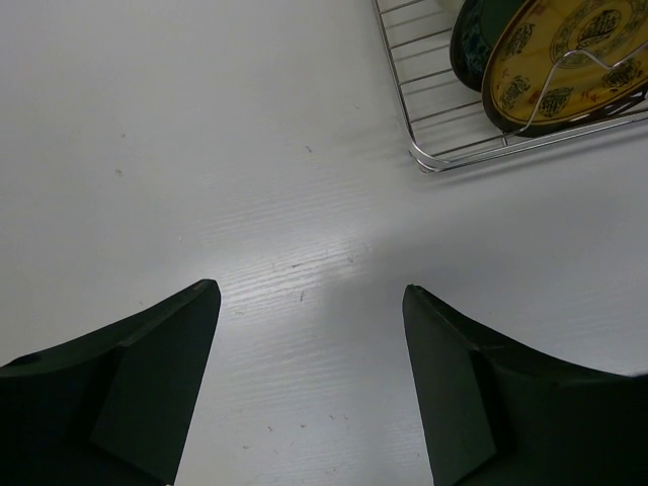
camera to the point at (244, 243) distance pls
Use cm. approximately 33.1 cm
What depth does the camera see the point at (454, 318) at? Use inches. approximately 4.2 in
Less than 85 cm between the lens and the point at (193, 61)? yes
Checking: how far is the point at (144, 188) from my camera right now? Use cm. approximately 34.3 cm
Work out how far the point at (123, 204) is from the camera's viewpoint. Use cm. approximately 34.5 cm
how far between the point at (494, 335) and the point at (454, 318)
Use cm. approximately 1.3 cm
